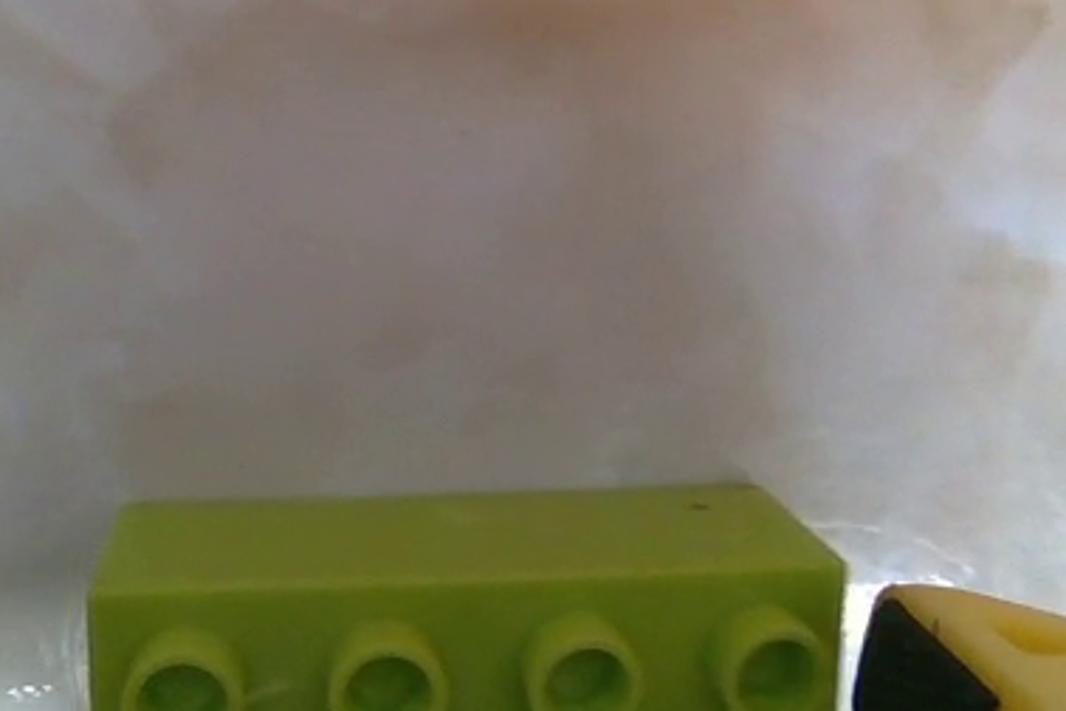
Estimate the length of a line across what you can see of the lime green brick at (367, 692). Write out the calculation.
True span ~ 6.1 cm
Edges: (94, 692), (833, 692)
Apparent span = 833 - 94 = 739 px
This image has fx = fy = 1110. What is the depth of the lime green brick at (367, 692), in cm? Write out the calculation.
Distance = focal length * true span / apparent span = 1110 * 6.1 / 739 = 9.2 cm
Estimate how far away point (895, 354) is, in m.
0.112
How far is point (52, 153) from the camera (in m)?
0.101
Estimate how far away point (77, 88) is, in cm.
10.1
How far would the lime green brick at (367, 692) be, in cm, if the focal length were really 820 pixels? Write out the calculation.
Distance = focal length * true span / apparent span = 820 * 6.1 / 739 = 6.8 cm
